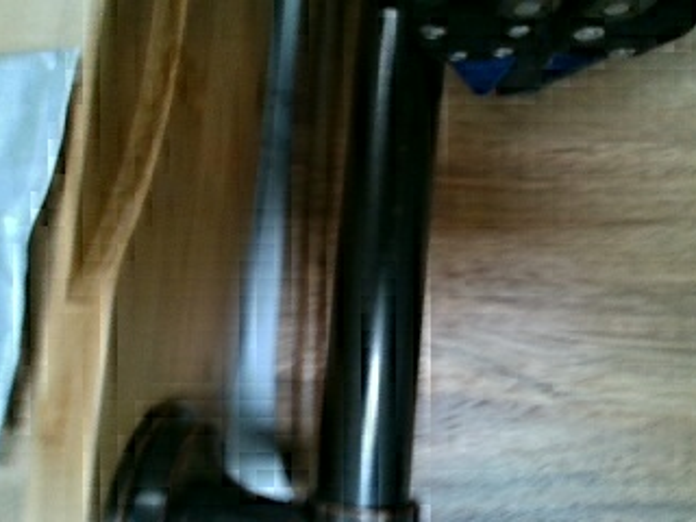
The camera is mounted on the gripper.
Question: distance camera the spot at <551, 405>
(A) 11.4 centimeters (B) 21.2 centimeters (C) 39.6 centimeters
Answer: B

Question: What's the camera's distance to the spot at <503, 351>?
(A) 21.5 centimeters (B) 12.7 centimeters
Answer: A

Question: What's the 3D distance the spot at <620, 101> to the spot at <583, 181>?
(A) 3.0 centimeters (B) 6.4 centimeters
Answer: A

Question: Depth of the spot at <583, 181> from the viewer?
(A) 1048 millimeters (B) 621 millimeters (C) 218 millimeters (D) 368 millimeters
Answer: C

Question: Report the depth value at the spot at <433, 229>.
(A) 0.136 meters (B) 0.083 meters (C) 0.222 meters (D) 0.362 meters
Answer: C

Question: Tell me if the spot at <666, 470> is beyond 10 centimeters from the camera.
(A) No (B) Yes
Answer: B

